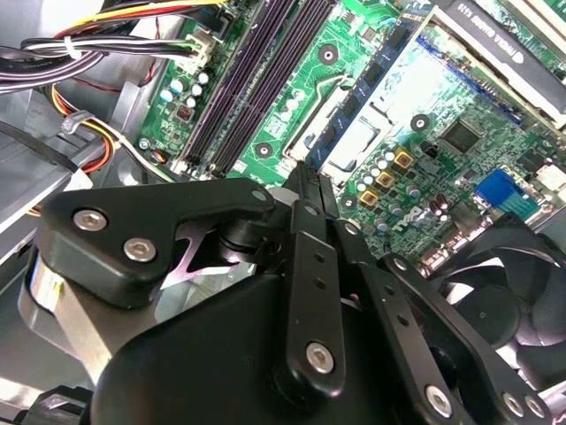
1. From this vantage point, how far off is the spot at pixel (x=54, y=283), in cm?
The spot at pixel (x=54, y=283) sits about 7.3 cm away.
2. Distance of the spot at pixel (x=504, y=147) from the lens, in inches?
Around 9.3 in.
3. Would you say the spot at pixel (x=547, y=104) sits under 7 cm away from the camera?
No.
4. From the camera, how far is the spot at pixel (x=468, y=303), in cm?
Estimated at 19.8 cm.
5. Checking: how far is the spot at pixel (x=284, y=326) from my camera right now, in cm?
The depth is 6.9 cm.
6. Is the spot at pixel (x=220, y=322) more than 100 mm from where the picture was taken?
No.
